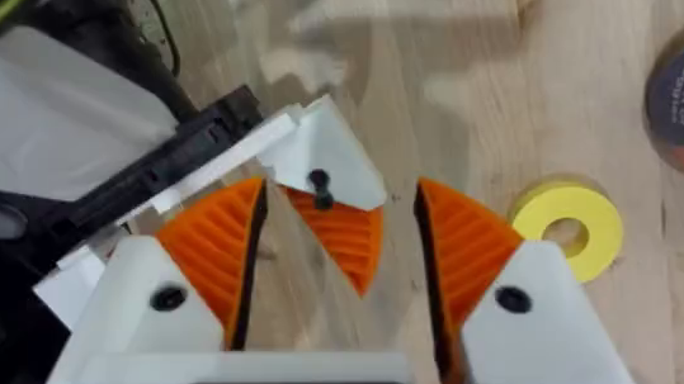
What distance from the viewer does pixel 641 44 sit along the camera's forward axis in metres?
0.35

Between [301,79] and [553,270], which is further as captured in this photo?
[301,79]

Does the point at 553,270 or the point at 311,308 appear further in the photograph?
the point at 311,308

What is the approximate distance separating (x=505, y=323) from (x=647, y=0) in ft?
1.12

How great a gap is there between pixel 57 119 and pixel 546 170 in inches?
13.73

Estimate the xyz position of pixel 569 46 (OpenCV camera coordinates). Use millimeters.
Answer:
(170, -110, 350)

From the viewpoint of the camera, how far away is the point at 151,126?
0.17 meters

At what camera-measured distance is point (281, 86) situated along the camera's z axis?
369mm

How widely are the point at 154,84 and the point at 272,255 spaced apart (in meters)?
0.25

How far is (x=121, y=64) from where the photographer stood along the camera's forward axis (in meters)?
0.18

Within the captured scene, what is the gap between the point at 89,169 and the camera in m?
0.18

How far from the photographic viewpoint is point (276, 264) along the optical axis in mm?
419

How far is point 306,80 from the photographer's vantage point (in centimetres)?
36.7

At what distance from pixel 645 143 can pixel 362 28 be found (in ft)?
0.79

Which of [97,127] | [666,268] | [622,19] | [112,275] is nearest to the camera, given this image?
[112,275]

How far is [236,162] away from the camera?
19.0 cm

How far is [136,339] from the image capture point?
0.10 metres

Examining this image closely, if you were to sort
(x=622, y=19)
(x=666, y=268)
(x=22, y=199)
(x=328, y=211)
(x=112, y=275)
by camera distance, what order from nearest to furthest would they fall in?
(x=112, y=275), (x=328, y=211), (x=622, y=19), (x=666, y=268), (x=22, y=199)

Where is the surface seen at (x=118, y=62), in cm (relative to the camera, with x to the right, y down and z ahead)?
(-9.0, -5.2, 18.3)

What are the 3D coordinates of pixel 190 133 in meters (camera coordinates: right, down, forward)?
(-0.061, -0.024, 0.186)

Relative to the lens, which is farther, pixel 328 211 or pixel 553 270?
pixel 328 211

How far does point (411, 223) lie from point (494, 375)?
0.30 metres

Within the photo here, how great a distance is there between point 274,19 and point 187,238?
263 millimetres
